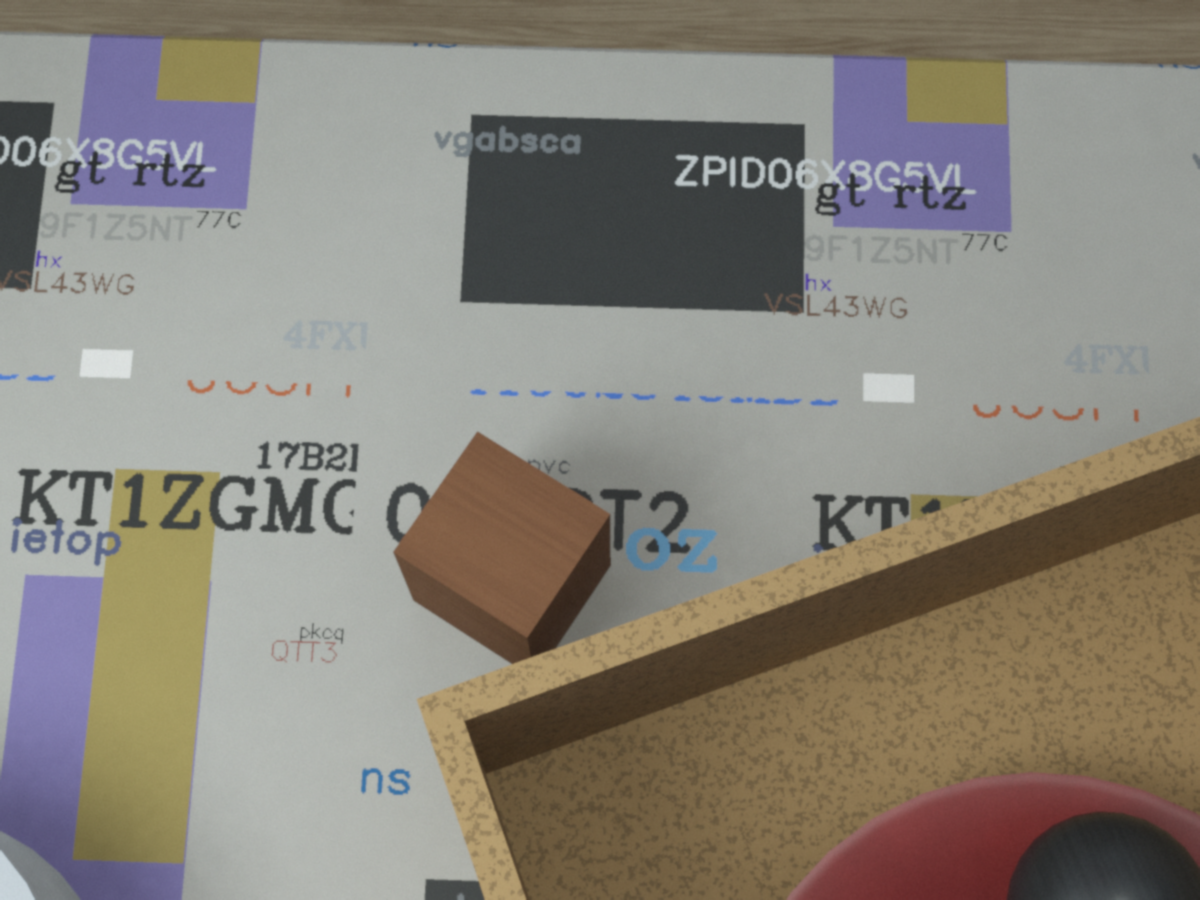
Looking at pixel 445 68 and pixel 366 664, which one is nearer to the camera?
pixel 366 664

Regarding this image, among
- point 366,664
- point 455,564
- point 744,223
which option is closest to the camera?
point 455,564

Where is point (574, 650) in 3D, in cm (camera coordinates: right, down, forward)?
(-0.5, 4.0, 41.2)

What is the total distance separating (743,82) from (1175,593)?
16.9 centimetres

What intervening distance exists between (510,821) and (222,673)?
0.254ft

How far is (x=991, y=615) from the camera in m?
0.49

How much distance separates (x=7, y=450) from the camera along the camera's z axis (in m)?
0.50

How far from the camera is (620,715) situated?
0.47m

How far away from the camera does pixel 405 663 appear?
1.601 feet

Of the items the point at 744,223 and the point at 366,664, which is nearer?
the point at 366,664

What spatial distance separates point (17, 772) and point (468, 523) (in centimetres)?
12.7

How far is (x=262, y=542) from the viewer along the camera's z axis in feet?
1.63

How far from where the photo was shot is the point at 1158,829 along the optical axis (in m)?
0.43

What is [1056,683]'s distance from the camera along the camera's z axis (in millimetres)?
482

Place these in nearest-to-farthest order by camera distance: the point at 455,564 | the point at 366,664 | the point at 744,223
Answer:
the point at 455,564
the point at 366,664
the point at 744,223

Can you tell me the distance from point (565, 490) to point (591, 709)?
0.05m

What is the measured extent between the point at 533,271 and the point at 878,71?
0.10 metres

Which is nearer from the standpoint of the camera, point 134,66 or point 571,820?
point 571,820

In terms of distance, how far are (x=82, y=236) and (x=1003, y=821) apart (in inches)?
10.51

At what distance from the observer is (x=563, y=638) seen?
489 millimetres

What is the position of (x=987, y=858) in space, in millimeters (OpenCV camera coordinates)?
(86, 91, 459)

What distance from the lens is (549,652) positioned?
412 mm

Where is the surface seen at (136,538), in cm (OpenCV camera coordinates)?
(-11.2, 2.1, 49.7)
